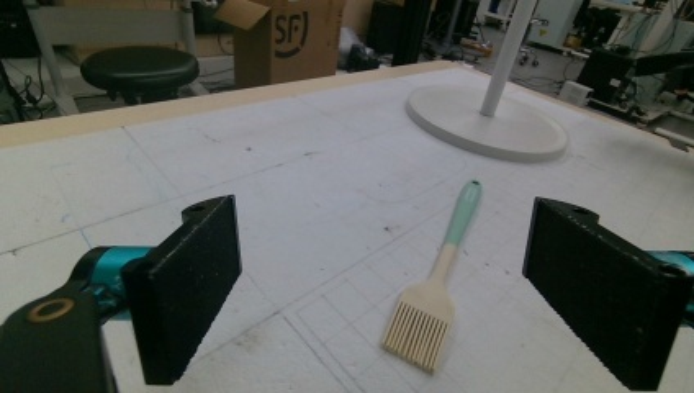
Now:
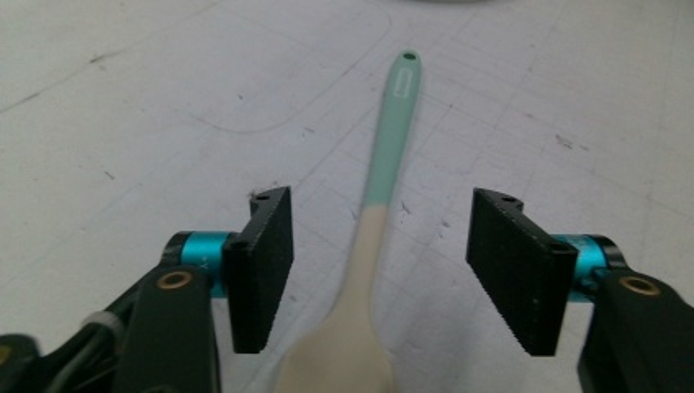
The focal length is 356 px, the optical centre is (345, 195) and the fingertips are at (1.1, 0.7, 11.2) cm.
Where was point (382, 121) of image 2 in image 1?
[456, 211]
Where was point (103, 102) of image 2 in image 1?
[312, 173]
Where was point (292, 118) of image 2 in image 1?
[407, 200]
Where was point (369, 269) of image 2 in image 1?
[444, 271]
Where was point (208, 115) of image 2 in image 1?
[364, 189]
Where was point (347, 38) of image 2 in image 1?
[439, 167]
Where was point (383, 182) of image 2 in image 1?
[455, 235]
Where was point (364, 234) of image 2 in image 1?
[443, 256]
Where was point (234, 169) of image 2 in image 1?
[377, 216]
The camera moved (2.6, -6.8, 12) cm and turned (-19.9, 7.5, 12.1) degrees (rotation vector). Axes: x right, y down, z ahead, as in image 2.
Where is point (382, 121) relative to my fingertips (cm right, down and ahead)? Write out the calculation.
Match in image 1: (456, 211)
Lens distortion: small
Corrected for the turn = (456, 211) rotated by (19.9, -7.5, -12.1) degrees = (399, 66)
Parallax in y = 66 - 121 = -55 px
Pixels from centre = 66 - 195 = -129 px
Depth = (focal length * move down - pixels from centre * move ahead) / parallax = (356 * (-6.8) - (-129) * 12) / (-55) = (-2420.8 - (-1548)) / (-55) = -872.8 / (-55) = 15.9 cm
Right of the camera = (x - centre x) * depth / focal length = (382 - 345) * 15.9 / 356 = 1.7 cm
Down from the camera = (y - centre y) * depth / focal length = (121 - 195) * 15.9 / 356 = -3.3 cm
From the fingertips = (right, down, depth) - fingertips = (1.7, -3.3, 15.9) - (1.1, 0.7, 11.2) = (0.6, -4.0, 4.7) cm
Is that point where the fingertips would close? no
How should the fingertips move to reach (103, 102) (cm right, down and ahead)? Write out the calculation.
Match in image 1: (312, 173)
Lens distortion: small
Corrected for the turn = (312, 173) rotated by (19.9, -7.5, -12.1) degrees = (241, 53)
Parallax in x = 241 - 103 = 138 px
Pixels from centre = 241 - 345 = -104 px
Depth = (focal length * move right - pixels from centre * move ahead) / parallax = (356 * 2.6 - (-104) * 12) / 138 = (925.6 - (-1248)) / 138 = 2173.6 / 138 = 15.8 cm
Right of the camera: about -10.9 cm
Down from the camera: about -4.2 cm
From the fingertips = (right, down, depth) - fingertips = (-10.9, -4.2, 15.8) - (1.1, 0.7, 11.2) = (-12.0, -4.9, 4.6) cm
Is that point where the fingertips would close? no
